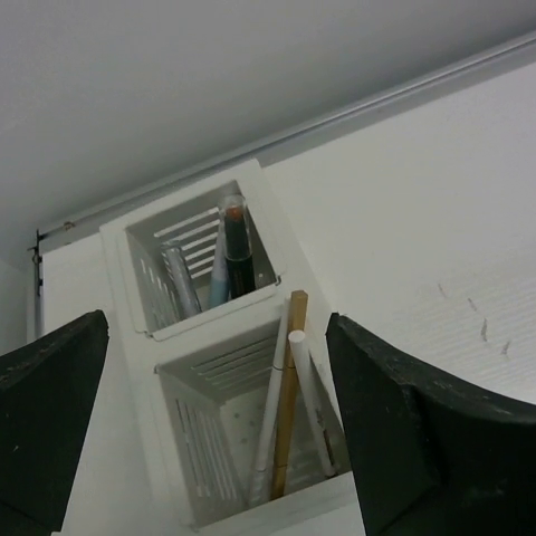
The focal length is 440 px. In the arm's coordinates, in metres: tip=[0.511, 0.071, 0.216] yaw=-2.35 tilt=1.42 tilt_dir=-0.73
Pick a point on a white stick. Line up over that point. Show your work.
White stick: pixel (297, 340)
Spot straight below the gripper: (277, 392)
Offset right in the picture ≈ 0.018 m
Offset up in the picture ≈ 0.013 m
Picture right, in the arm's axes = (cos(yaw), sin(yaw)) = (cos(-2.35), sin(-2.35)) = (-0.703, -0.711)
Picture up, in the arm's axes = (-sin(yaw), cos(yaw)) = (0.711, -0.703)
Move = offset right × picture right + offset up × picture up = 0.018 × (-0.703, -0.711) + 0.013 × (0.711, -0.703) = (-0.003, -0.022) m
New position = tip + move = (0.511, 0.071) + (-0.003, -0.022) = (0.508, 0.049) m
Distance to move = √((-0.003)² + (-0.022)²) = 0.022 m
Lined up before moving (within 0.02 m)? 0.022 ≥ 0.02, so no
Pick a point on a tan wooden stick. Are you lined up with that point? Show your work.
Tan wooden stick: pixel (297, 302)
Spot straight below the gripper: (277, 392)
Offset right in the picture ≈ 0.021 m
Offset up in the picture ≈ 0.027 m
Picture right, in the arm's axes = (cos(yaw), sin(yaw)) = (cos(-2.35), sin(-2.35)) = (-0.703, -0.711)
Picture up, in the arm's axes = (-sin(yaw), cos(yaw)) = (0.711, -0.703)
Move = offset right × picture right + offset up × picture up = 0.021 × (-0.703, -0.711) + 0.027 × (0.711, -0.703) = (0.004, -0.034) m
New position = tip + move = (0.511, 0.071) + (0.004, -0.034) = (0.515, 0.037) m
Distance to move = √(0.004² + (-0.034)²) = 0.034 m
Lined up (within 0.02 m)? 0.034 ≥ 0.02, so no
